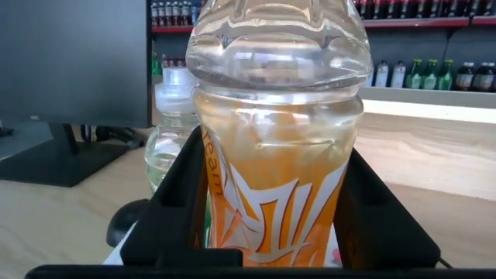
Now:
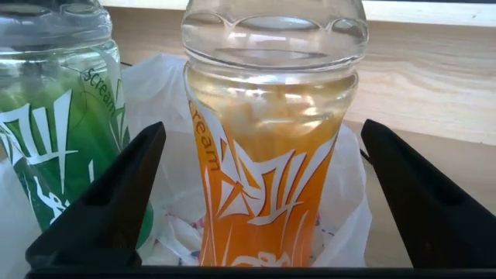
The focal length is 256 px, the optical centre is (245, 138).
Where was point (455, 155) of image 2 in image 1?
[455, 209]
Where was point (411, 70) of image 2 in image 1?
[411, 139]
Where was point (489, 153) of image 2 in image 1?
[485, 207]
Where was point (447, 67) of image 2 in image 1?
[439, 137]
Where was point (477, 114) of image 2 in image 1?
[470, 174]
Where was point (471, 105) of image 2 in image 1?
[464, 167]
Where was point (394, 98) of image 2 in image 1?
[400, 160]
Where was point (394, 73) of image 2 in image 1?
[397, 140]
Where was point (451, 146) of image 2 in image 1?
[452, 201]
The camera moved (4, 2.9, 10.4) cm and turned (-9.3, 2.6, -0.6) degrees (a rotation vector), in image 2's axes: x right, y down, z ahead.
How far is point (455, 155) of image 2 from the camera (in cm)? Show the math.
Match in image 1: (455, 209)
Lens distortion: small
Corrected for the turn = (455, 209) rotated by (9.3, -2.6, 0.6) degrees = (430, 166)
Shift in x = 430 - 455 = -25 px
Pixels from centre = 430 - 245 = 185 px
Depth = (focal length × move right - pixels from centre × move ahead) / shift = (256 × 4 - 185 × 10.4) / (-25) = (1024 - 1924) / (-25) = -900 / (-25) = 36.0 cm
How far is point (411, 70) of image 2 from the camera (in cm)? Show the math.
Match in image 1: (411, 139)
Lens distortion: small
Corrected for the turn = (411, 139) rotated by (9.3, -2.6, 0.6) degrees = (397, 99)
Shift in y = 99 - 70 = 29 px
Pixels from centre = 99 - 138 = -39 px
Depth = (focal length × move down - pixels from centre × move ahead) / shift = (256 × 2.9 - (-39) × 10.4) / 29 = (742.4 - (-405.6)) / 29 = 1148 / 29 = 39.6 cm
